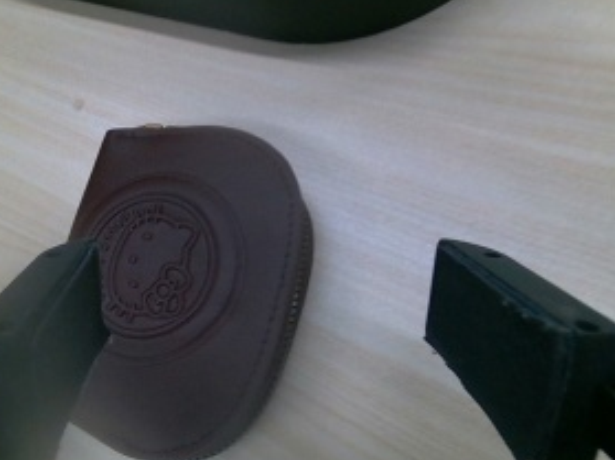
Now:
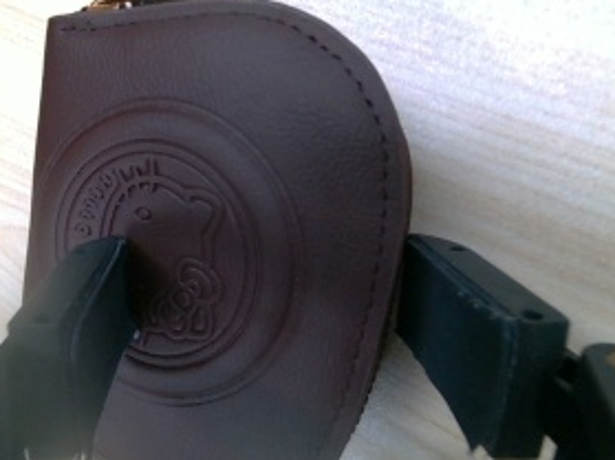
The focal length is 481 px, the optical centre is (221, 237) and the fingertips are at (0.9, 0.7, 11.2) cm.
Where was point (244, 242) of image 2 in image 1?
[208, 252]
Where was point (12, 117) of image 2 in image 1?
[59, 198]
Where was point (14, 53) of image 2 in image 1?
[72, 160]
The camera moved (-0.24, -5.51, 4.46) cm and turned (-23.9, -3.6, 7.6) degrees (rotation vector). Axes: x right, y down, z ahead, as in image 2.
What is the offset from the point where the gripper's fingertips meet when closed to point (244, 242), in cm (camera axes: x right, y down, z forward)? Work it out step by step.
Same point in image 1: (208, 252)
Lens distortion: small
Without the rotation = (208, 252) rotated by (23.9, 3.6, -7.6) degrees = (227, 42)
Disparity in y = 42 − 242 = -200 px
Pixels from centre = 42 − 237 = -195 px
Depth = (focal length × move down − pixels from centre × move ahead) ÷ disparity = (481 × (-5.51) − (-195) × 4.46) ÷ (-200) = (-2650.31 − (-869.7)) ÷ (-200) = -1780.61 ÷ (-200) = 8.9 cm
Right of the camera = (x − centre x) × depth ÷ focal length = (244 − 221) × 8.9 ÷ 481 = 0.4 cm
Down from the camera = (y − centre y) × depth ÷ focal length = (242 − 237) × 8.9 ÷ 481 = 0.1 cm
Offset = (right, down, depth) − fingertips = (0.4, 0.1, 8.9) − (0.9, 0.7, 11.2) = (-0.5, -0.6, -2.3) cm
Between the fingers? maybe
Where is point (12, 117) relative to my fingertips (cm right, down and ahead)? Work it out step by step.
Same point in image 1: (59, 198)
Lens distortion: small
Without the rotation = (59, 198) rotated by (23.9, 3.6, -7.6) degrees = (57, 3)
Disparity in y = 3 − 117 = -114 px
Pixels from centre = 3 − 237 = -234 px
Depth = (focal length × move down − pixels from centre × move ahead) ÷ disparity = (481 × (-5.51) − (-234) × 4.46) ÷ (-114) = (-2650.31 − (-1043.64)) ÷ (-114) = -1606.67 ÷ (-114) = 14.1 cm
Right of the camera = (x − centre x) × depth ÷ focal length = (12 − 221) × 14.1 ÷ 481 = -6.1 cm
Down from the camera = (y − centre y) × depth ÷ focal length = (117 − 237) × 14.1 ÷ 481 = -3.5 cm
Offset = (right, down, depth) − fingertips = (-6.1, -3.5, 14.1) − (0.9, 0.7, 11.2) = (-7.0, -4.2, 2.9) cm
Between the fingers? no
